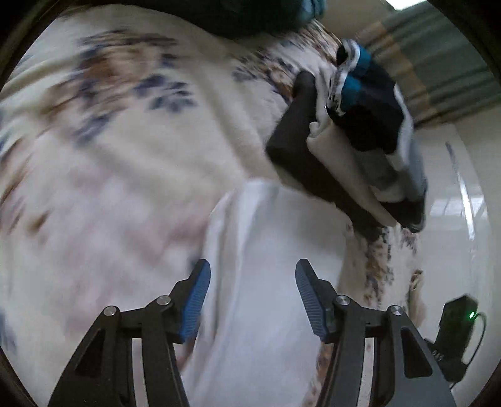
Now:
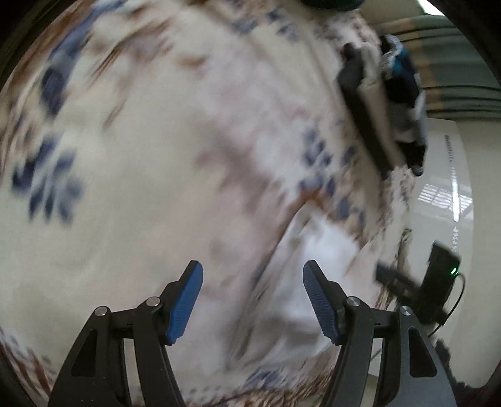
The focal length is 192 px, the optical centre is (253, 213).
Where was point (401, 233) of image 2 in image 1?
[409, 280]
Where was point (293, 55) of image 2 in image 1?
[172, 138]
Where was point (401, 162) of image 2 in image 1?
[392, 223]
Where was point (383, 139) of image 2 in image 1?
[359, 202]
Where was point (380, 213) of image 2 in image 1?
[369, 288]
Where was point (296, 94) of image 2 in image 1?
[168, 209]
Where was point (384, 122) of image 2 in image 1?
[355, 181]
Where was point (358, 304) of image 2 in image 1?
on the gripper
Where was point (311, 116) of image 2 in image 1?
[200, 233]
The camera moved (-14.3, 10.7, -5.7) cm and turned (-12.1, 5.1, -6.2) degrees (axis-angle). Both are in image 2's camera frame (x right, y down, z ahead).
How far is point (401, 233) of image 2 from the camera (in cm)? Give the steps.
Same point in image 1: (409, 280)
Lens distortion: too large to triangulate
Depth ~ 65.3 cm
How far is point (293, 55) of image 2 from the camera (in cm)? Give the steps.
Same point in image 1: (172, 138)
Lens distortion: too large to triangulate
Depth ~ 20.2 cm
